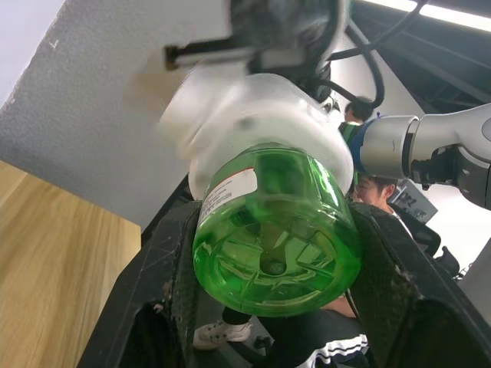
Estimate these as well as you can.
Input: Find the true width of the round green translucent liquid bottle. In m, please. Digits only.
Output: 0.04
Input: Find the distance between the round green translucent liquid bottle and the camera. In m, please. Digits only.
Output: 0.08
